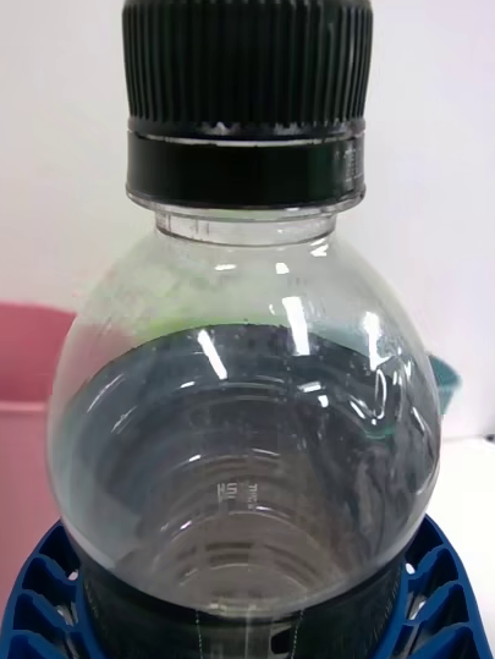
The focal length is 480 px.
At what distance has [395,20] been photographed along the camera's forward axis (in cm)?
45.3

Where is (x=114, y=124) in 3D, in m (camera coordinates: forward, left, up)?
(0.368, 0.102, 0.157)

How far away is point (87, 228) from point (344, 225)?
0.882 ft

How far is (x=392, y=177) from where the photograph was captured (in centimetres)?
52.6

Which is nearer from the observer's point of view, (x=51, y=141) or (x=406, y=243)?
(x=51, y=141)

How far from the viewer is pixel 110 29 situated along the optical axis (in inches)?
13.59

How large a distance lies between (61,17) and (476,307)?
0.62 metres

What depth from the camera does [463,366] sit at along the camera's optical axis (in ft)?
2.50

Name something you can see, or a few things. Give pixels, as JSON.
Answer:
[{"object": "bottle", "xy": [243, 434]}]

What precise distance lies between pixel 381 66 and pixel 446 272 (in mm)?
282

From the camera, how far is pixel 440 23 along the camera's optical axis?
0.48 meters

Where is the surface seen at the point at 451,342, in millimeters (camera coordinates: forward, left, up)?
(716, -305, -20)

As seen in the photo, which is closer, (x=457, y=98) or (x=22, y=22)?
(x=22, y=22)

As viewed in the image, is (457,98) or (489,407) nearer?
(457,98)

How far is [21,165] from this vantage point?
1.145 feet

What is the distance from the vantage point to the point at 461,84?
0.52 metres

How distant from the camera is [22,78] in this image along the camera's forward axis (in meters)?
0.33

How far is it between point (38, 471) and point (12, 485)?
0.01m
